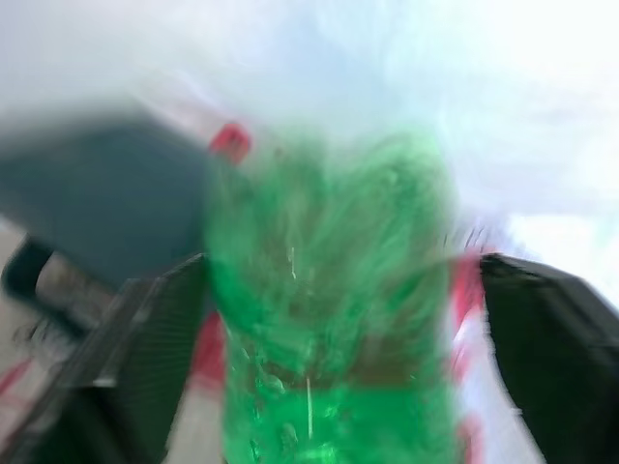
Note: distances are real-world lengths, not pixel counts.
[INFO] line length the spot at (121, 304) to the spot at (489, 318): 8 centimetres
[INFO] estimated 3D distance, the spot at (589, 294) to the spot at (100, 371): 9 centimetres
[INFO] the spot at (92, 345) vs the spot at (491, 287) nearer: The spot at (92, 345)
